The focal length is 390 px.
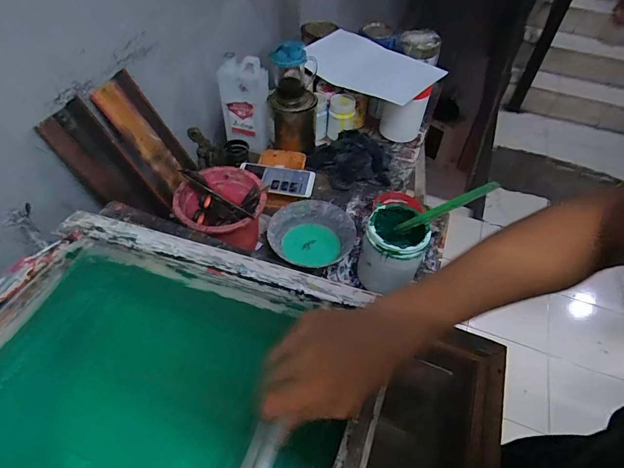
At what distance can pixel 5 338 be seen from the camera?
1.456 feet

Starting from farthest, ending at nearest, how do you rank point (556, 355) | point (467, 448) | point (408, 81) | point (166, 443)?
point (556, 355), point (408, 81), point (467, 448), point (166, 443)

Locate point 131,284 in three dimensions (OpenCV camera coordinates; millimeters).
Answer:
(-224, 63, 480)

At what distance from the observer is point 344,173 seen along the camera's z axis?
0.854 metres

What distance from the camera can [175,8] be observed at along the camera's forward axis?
84.0cm

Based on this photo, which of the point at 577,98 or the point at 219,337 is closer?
the point at 219,337

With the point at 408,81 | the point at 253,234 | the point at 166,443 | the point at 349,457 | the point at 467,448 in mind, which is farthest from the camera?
the point at 408,81

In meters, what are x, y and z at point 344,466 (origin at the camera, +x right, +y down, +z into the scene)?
(0.026, 0.190, 0.314)

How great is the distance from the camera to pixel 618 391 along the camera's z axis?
4.430 feet

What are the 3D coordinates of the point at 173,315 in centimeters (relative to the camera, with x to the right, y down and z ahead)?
(-16.1, 9.5, 45.0)

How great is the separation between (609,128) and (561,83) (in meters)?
0.374

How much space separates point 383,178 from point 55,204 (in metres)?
0.634

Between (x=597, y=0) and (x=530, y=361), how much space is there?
5.975 feet

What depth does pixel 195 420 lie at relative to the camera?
0.378m

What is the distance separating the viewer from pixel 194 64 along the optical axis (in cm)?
89.4

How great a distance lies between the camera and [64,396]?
0.387 meters

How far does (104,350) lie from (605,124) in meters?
2.680

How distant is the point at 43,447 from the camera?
359mm

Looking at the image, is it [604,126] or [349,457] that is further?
[604,126]

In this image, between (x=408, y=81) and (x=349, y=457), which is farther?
(x=408, y=81)

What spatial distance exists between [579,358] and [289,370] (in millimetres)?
1566

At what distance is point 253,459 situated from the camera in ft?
0.969

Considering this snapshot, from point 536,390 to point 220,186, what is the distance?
1294mm
